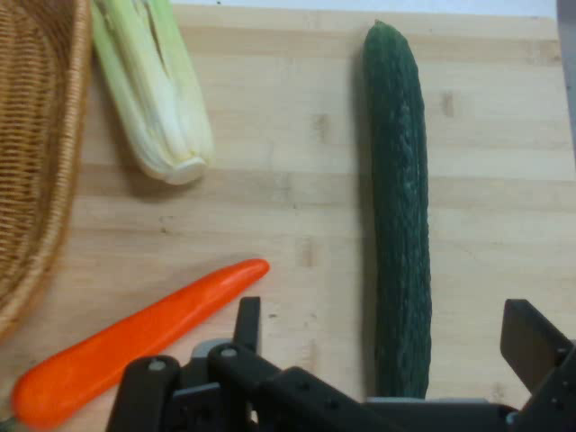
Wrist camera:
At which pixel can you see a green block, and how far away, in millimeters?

no green block in this image

